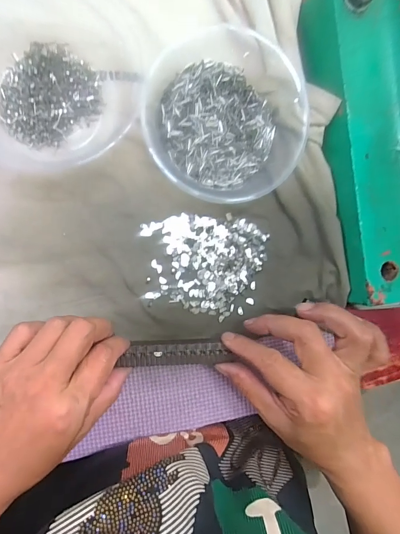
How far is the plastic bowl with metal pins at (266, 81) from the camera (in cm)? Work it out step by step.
Opposite edges: (224, 24), (224, 203)
Real size ~ 13.8 cm
Apparent size = 203 - 24 = 179 px
Focal length ~ 340 px
Depth = focal length * real size / apparent size = 340 * 13.8 / 179 = 26.2 cm
